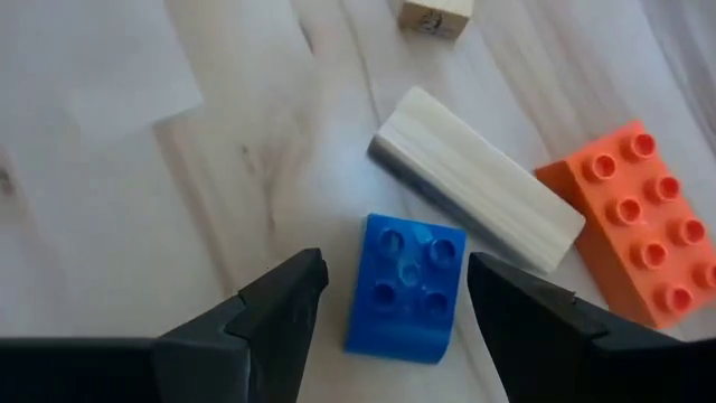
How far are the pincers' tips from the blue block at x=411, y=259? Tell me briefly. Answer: That's about 4 mm.
